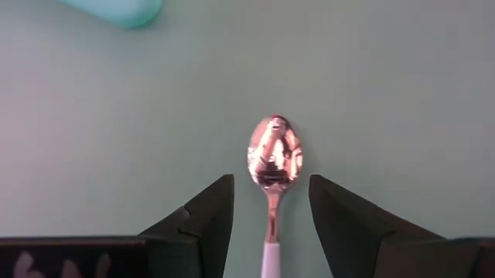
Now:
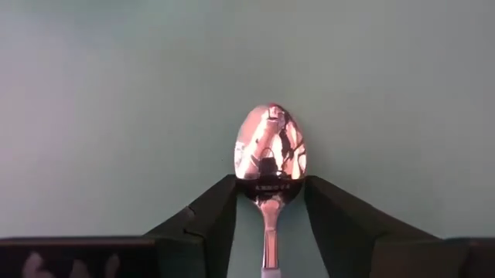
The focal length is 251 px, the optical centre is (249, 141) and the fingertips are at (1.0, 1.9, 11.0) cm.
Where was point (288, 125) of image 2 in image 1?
[287, 132]
